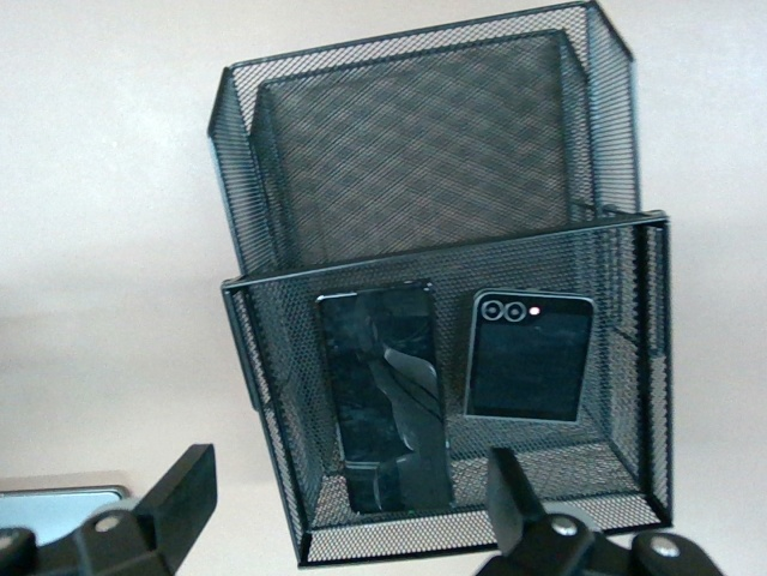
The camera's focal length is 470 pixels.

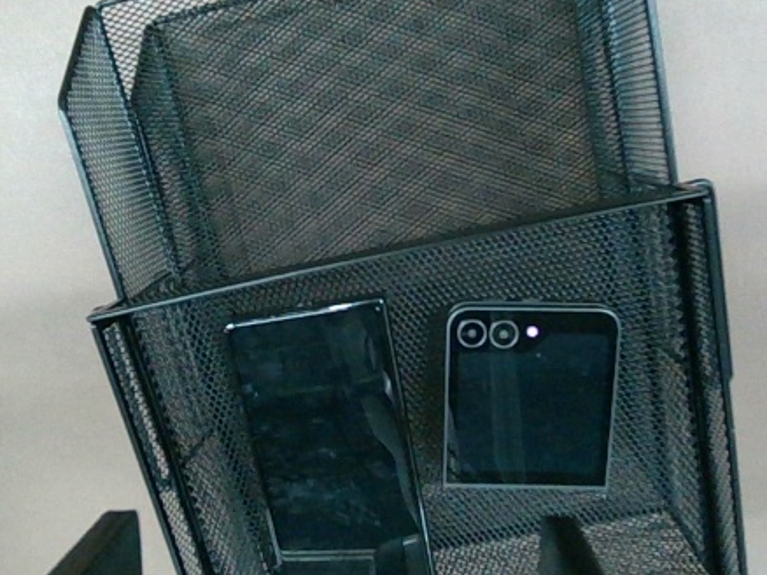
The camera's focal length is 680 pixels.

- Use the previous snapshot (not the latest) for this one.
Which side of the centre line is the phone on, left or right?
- right
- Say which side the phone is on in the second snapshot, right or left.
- right
